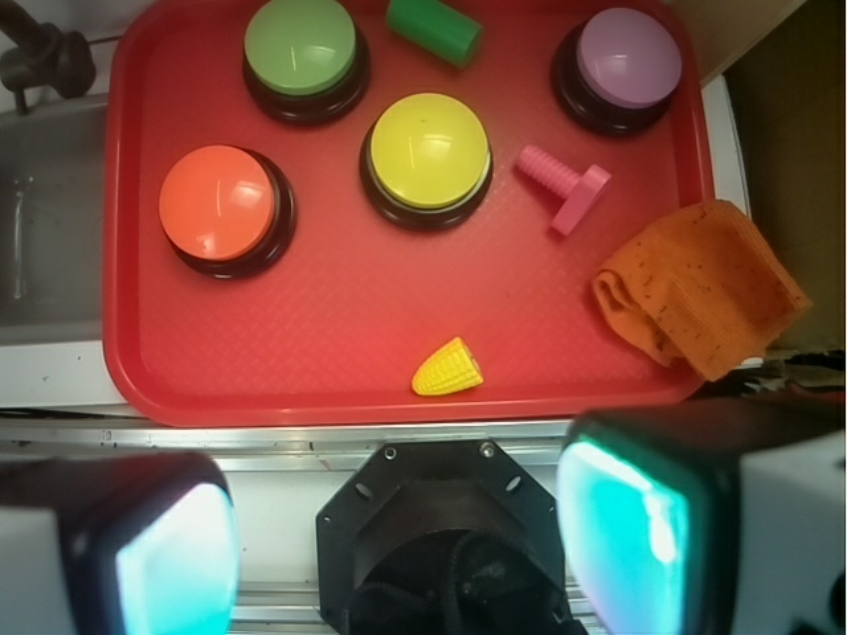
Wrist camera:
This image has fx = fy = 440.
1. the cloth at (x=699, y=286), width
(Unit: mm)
Roughly 100 millimeters.
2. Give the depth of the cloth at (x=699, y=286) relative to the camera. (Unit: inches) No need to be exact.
Close to 10 inches.
